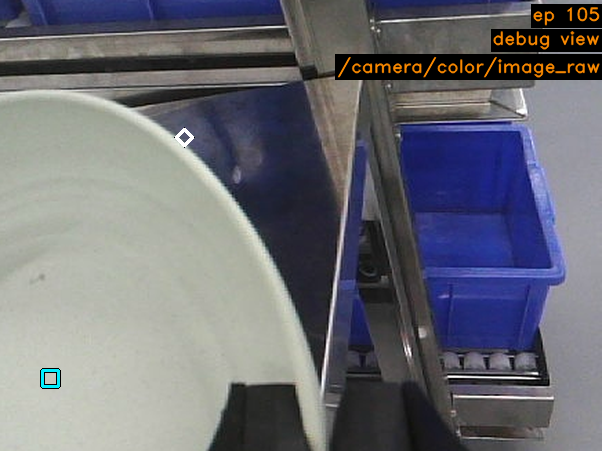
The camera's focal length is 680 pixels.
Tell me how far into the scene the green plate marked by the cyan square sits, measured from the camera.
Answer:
16.9 cm.
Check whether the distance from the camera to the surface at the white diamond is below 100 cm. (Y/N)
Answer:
Y.
